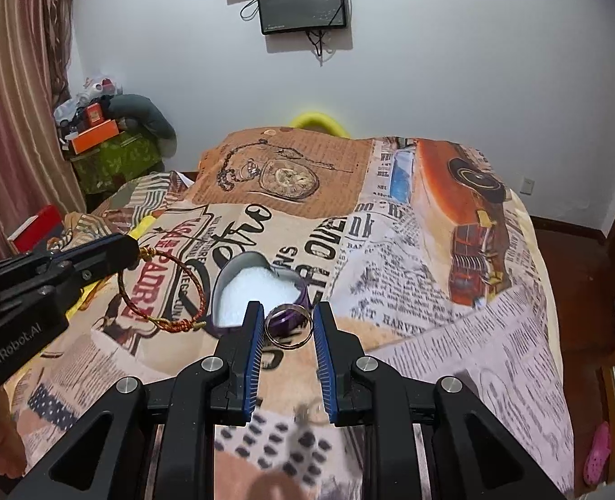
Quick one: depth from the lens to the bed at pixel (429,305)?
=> 28.4 centimetres
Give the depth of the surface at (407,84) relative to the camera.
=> 106.8 centimetres
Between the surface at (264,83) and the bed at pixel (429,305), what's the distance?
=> 133.2 centimetres
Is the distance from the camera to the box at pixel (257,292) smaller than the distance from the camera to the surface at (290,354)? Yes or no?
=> No
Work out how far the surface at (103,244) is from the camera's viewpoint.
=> 12.1 centimetres
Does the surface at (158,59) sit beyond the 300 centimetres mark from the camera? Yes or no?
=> No
